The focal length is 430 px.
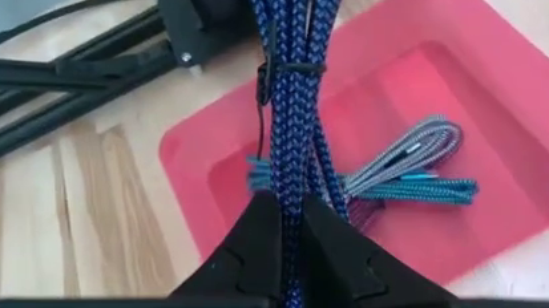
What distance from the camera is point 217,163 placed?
37.5 centimetres

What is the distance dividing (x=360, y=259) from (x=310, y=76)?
0.144 ft

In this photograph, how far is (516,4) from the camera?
0.36 m

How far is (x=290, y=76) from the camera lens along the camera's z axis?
0.320ft

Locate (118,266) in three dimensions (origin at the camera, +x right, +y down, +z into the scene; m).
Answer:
(-0.134, 0.097, 0.367)

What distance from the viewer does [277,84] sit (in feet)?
0.32

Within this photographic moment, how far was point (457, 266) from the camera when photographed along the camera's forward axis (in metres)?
0.30

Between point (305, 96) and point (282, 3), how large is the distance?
2.1 cm

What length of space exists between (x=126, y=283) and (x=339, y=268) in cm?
33.3

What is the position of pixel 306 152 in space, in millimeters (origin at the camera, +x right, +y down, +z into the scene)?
(7, -1, 102)

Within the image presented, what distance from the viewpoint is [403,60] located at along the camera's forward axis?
369 millimetres

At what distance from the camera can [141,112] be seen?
423 mm

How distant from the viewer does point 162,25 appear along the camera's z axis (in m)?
0.44

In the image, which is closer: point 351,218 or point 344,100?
point 351,218

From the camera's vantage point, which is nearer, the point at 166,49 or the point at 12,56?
the point at 166,49

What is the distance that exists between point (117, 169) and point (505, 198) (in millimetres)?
325

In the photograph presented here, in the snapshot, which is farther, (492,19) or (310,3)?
(492,19)
